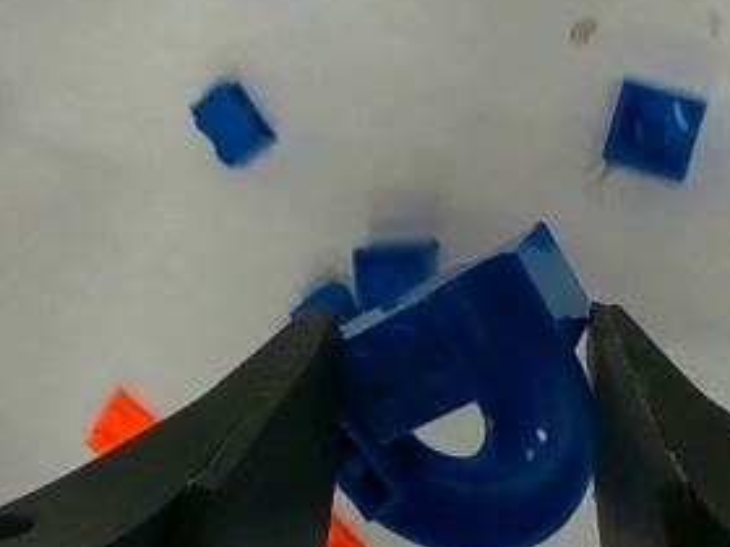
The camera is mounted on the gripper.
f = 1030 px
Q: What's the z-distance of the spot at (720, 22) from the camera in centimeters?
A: 18.1 centimetres
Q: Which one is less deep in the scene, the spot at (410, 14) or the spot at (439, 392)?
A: The spot at (439, 392)
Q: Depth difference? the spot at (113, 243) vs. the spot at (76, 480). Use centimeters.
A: 15.3 centimetres
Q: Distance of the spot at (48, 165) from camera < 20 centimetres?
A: Nope
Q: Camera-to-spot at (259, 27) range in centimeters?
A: 21.9 centimetres
